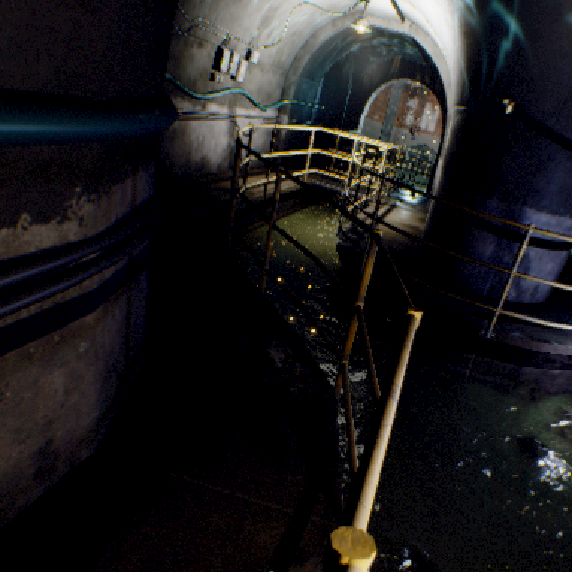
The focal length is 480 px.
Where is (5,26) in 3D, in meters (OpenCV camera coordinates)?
(-0.75, -0.70, 1.60)

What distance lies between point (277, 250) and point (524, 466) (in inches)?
269

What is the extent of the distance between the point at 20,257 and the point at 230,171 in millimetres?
10034

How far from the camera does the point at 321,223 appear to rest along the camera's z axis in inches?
521

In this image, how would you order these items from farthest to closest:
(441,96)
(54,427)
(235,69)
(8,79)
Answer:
(441,96) → (235,69) → (54,427) → (8,79)

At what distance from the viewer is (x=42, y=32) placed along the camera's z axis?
1.72 m

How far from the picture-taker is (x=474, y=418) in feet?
16.7

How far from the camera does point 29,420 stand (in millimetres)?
2112

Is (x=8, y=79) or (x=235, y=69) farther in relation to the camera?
(x=235, y=69)

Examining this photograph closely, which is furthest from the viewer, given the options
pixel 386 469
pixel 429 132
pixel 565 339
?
pixel 429 132

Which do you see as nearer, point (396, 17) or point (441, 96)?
point (396, 17)

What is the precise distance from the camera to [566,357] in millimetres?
5371

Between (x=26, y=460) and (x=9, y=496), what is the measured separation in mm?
156

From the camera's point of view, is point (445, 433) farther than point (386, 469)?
Yes

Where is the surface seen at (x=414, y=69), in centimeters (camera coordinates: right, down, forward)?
(482, -765, 1821)

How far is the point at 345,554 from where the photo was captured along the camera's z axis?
73 cm

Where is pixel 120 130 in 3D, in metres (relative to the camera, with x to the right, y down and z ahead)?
(-0.59, -0.55, 2.03)

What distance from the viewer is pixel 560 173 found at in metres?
5.90

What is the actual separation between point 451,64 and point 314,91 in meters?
8.69

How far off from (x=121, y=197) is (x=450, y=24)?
5780mm

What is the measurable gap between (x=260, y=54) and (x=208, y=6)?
2.74 metres

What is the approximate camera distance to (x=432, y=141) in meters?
32.5

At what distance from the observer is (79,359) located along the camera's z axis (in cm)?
233
